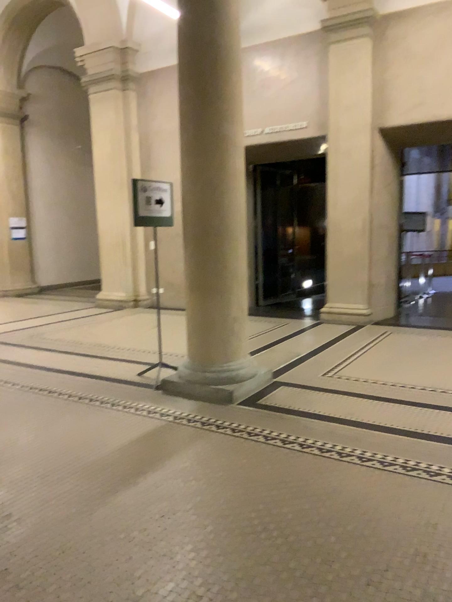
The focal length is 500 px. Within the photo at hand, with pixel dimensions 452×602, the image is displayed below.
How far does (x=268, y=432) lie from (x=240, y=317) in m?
1.11

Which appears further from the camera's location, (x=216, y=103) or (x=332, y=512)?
(x=216, y=103)

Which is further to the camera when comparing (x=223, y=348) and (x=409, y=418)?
(x=223, y=348)

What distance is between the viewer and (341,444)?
3080 millimetres

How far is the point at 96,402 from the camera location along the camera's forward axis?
396 centimetres

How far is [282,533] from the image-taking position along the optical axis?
2.19 metres

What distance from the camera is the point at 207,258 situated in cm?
402

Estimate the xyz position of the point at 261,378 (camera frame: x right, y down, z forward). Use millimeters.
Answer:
(311, 721, 4289)

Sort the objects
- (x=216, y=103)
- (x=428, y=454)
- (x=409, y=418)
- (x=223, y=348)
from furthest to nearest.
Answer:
(x=223, y=348) → (x=216, y=103) → (x=409, y=418) → (x=428, y=454)

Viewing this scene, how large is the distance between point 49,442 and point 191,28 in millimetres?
3120

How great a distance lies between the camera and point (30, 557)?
2084 mm

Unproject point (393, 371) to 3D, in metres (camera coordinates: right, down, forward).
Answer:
(1.51, 0.69, 4.50)

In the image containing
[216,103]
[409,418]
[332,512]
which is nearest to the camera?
[332,512]

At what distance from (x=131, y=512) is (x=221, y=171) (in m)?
2.56

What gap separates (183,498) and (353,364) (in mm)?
2682

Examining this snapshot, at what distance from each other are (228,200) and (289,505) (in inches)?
93.5

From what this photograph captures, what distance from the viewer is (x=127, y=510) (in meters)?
2.41

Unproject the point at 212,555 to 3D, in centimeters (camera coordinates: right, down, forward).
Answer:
(-5, 108, 207)

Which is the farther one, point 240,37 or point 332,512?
point 240,37

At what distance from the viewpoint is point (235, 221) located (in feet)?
13.2

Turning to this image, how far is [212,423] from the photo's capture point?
3.48 meters

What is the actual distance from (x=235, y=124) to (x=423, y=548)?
3.11 m

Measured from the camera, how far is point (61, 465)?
2881 mm
